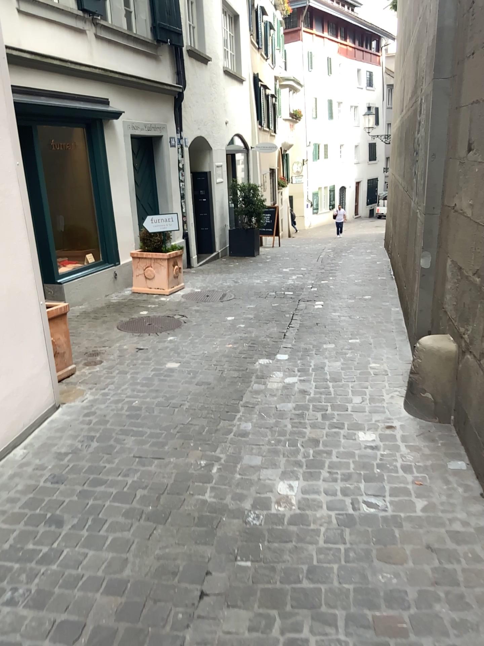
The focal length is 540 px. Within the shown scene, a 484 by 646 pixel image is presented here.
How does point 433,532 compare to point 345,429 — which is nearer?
point 433,532

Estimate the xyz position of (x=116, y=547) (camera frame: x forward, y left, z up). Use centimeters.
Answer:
(220, 51, -95)

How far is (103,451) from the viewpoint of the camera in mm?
2979

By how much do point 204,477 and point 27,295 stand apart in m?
1.46

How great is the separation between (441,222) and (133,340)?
9.36 ft

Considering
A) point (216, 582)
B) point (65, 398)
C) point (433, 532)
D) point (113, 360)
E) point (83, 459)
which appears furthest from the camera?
point (113, 360)

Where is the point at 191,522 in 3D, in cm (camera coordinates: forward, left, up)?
(236, 22, -91)

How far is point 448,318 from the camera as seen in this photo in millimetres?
3516

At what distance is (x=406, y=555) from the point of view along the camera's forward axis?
208 centimetres

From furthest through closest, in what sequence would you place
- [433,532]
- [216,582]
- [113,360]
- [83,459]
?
[113,360] → [83,459] → [433,532] → [216,582]

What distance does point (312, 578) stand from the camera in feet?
6.58

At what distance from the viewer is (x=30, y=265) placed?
3.10 m

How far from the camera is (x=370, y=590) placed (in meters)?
1.91

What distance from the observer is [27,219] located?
3.15 meters

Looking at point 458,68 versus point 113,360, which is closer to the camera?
point 458,68

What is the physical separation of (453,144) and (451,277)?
2.74 ft

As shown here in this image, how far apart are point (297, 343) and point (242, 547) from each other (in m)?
2.77

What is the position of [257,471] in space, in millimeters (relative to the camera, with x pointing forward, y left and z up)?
(2756, -83, -801)

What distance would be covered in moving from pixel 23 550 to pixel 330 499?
1.34m

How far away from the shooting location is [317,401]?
3.57 meters

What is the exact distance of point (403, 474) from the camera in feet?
8.66

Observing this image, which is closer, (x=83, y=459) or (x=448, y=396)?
(x=83, y=459)

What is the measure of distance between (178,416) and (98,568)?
1.39 meters
